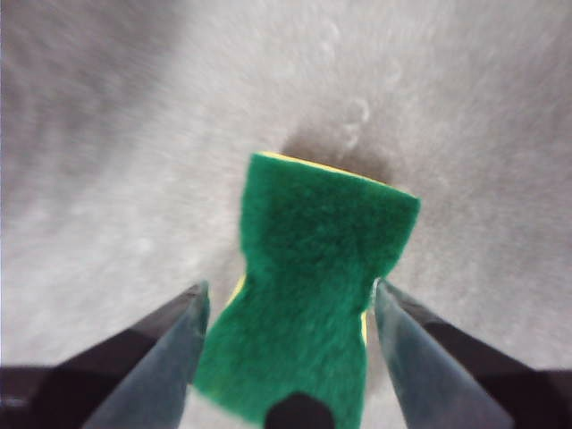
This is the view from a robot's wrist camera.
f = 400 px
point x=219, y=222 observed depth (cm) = 19.2
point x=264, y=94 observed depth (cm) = 19.2
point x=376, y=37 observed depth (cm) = 18.7
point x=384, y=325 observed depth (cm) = 10.0
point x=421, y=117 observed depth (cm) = 18.2
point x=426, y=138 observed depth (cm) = 18.2
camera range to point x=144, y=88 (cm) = 19.9
